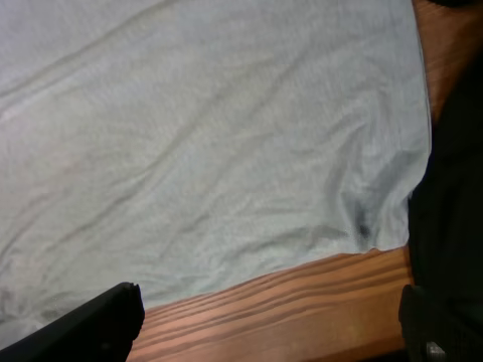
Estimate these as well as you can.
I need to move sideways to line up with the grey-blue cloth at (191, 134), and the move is 7.3 cm left.
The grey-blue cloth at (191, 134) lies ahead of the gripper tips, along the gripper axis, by 21.3 cm.
